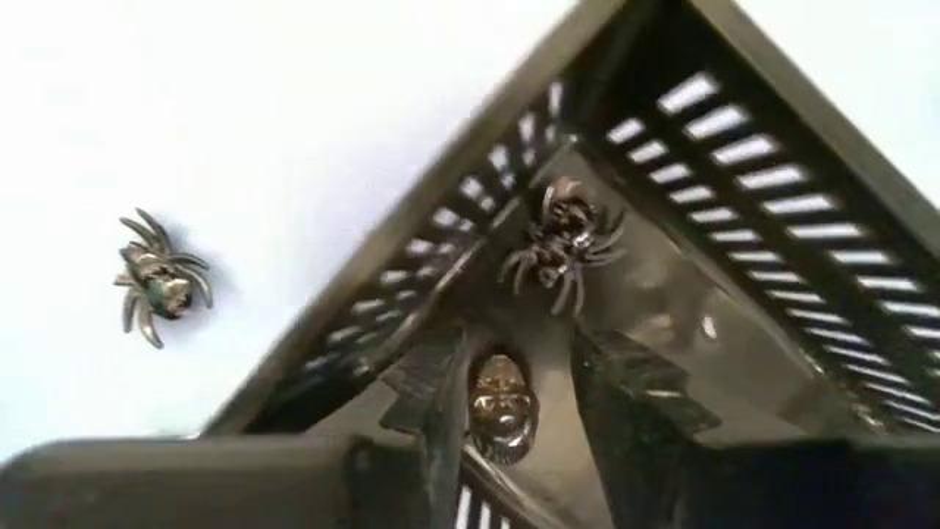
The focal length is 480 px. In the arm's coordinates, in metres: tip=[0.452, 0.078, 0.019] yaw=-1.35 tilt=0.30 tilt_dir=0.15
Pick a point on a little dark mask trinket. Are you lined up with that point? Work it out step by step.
Little dark mask trinket: at (500, 397)
Where the gripper would land: (505, 331)
Error right in the picture ≈ -0.001 m
Error up in the picture ≈ -0.017 m
Picture right, in the arm's axes = (cos(yaw), sin(yaw)) = (cos(-1.35), sin(-1.35)) = (0.219, -0.976)
Picture up, in the arm's axes = (-sin(yaw), cos(yaw)) = (0.976, 0.219)
Move = error right * picture right + error up * picture up = -0.001 * (0.219, -0.976) + (-0.017) * (0.976, 0.219) = (-0.017, -0.003) m
New position = tip + move = (0.452, 0.078) + (-0.017, -0.003) = (0.435, 0.075) m
Length of the move = sqrt((-0.017)^2 + (-0.003)^2) = 0.017 m
Lined up (within 0.02 m)? 0.017 < 0.02, so yes
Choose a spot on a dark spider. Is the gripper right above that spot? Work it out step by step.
Dark spider: at (563, 241)
Where the gripper would land: (505, 331)
Error right in the picture ≈ 0.014 m
Error up in the picture ≈ 0.023 m
Picture right, in the arm's axes = (cos(yaw), sin(yaw)) = (cos(-1.35), sin(-1.35)) = (0.219, -0.976)
Picture up, in the arm's axes = (-sin(yaw), cos(yaw)) = (0.976, 0.219)
Move = error right * picture right + error up * picture up = 0.014 * (0.219, -0.976) + 0.023 * (0.976, 0.219) = (0.026, -0.009) m
New position = tip + move = (0.452, 0.078) + (0.026, -0.009) = (0.478, 0.069) m
Length of the move = sqrt(0.026^2 + (-0.009)^2) = 0.028 m
Lined up (within 0.02 m)? 0.028 >= 0.02, so no
